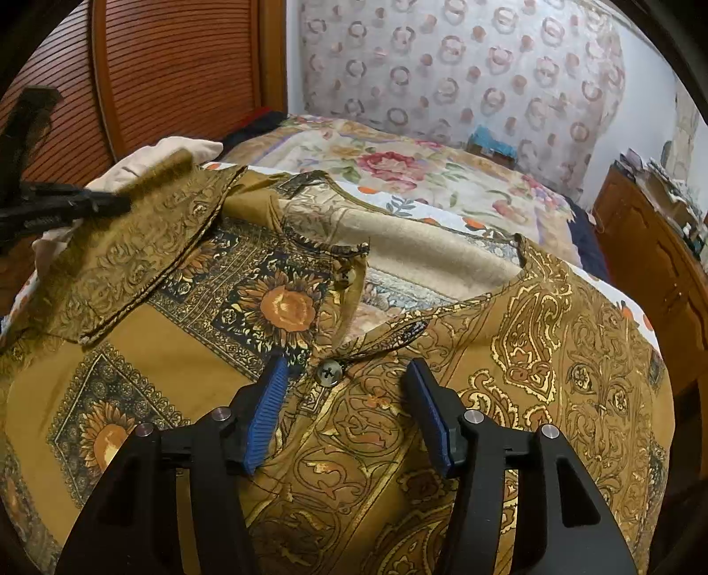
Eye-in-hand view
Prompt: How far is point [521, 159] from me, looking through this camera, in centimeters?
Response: 138.6 cm.

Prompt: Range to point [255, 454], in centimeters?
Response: 6.8 cm.

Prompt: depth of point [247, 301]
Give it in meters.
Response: 0.145 m.

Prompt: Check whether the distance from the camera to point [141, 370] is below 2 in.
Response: No.

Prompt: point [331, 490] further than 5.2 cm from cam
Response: Yes.

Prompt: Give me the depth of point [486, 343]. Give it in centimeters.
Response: 13.2 cm.

